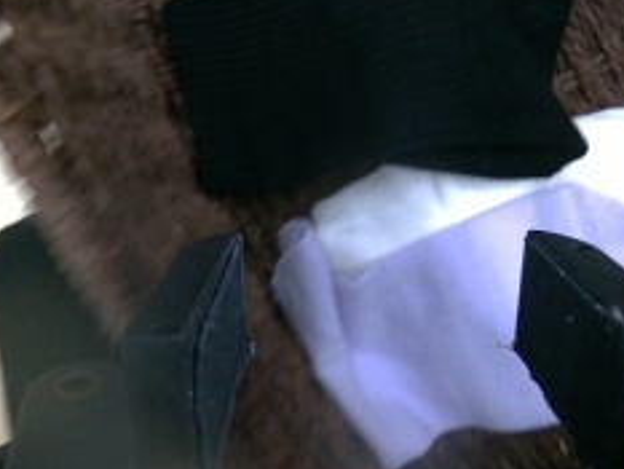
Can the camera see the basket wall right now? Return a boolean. false
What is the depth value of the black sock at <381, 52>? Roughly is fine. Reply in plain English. Approximately 18 centimeters.
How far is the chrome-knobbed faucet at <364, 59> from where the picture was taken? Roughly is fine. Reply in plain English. I can't find the chrome-knobbed faucet in this picture.
